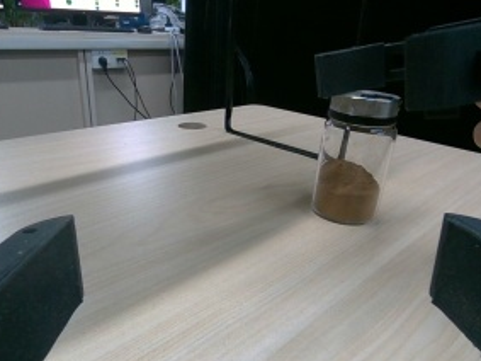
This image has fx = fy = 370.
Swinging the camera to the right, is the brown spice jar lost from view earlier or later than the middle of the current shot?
later

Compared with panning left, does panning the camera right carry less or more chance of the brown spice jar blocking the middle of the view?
more

